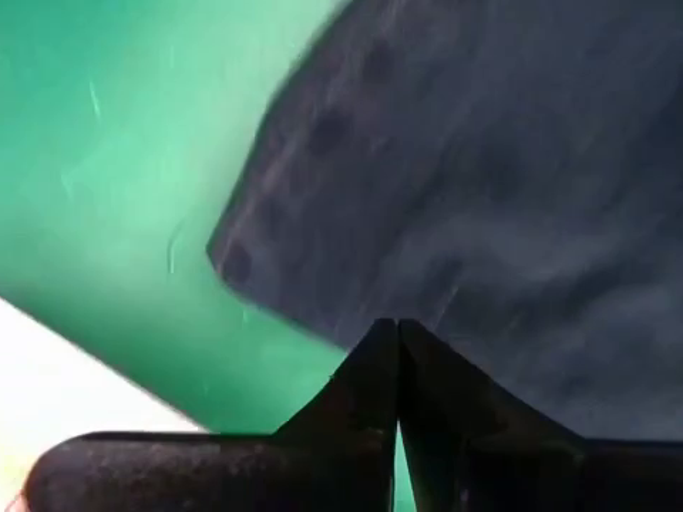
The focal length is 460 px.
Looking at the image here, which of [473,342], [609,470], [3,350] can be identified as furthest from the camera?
[473,342]

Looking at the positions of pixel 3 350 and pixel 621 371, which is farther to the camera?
pixel 621 371

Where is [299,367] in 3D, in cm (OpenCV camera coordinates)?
(-1.4, 3.8, 15.7)

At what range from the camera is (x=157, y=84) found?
132mm

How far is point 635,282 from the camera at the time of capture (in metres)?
0.16

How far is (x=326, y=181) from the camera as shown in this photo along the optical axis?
0.14 meters

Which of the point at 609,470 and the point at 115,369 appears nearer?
the point at 609,470

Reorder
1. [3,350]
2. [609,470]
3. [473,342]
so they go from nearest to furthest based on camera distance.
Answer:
[609,470]
[3,350]
[473,342]

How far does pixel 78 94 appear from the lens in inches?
5.15

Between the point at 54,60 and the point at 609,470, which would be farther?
the point at 54,60

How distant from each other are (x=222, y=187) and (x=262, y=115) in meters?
0.03

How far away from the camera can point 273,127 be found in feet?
0.45

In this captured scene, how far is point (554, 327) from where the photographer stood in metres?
0.16

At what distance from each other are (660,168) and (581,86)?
0.04 metres

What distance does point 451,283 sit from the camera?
15.6 centimetres

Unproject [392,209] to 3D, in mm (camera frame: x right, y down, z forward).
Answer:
(16, -15, 149)

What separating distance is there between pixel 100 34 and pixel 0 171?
0.05 meters

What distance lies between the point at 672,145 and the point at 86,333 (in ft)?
0.66

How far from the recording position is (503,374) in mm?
165

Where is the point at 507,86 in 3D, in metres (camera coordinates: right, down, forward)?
(0.051, -0.052, 0.142)

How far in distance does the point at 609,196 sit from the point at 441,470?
126mm

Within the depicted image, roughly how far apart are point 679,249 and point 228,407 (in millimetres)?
166

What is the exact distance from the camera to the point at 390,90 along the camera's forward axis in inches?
5.51
